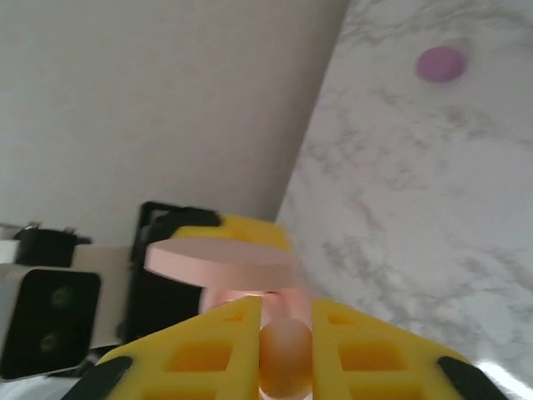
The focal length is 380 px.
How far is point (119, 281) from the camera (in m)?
0.202
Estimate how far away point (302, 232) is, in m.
0.696
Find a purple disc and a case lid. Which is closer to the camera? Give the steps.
Purple disc: pixel (441, 63), depth ≈ 47.2 cm
Case lid: pixel (221, 262), depth ≈ 11.2 cm
Depths: 11.2 < 47.2
Closer to the camera: case lid
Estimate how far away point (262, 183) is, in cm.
81.2
